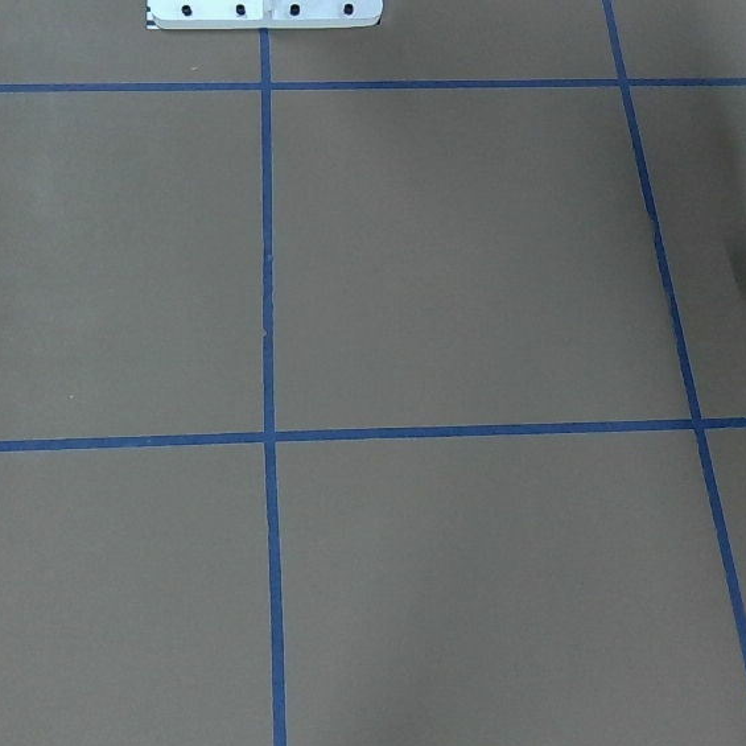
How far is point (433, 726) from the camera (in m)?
0.735
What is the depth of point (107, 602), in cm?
76.8
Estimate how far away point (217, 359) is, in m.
0.862
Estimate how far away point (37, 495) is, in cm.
80.6
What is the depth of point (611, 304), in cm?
90.9
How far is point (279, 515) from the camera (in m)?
0.805
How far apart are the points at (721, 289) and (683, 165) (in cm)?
14.8
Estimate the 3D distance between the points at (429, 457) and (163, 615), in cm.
27.1
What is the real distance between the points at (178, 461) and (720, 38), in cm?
78.1
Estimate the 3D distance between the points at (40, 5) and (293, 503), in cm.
63.6
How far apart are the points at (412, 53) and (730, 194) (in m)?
0.377
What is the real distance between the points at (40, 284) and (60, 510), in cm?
22.5
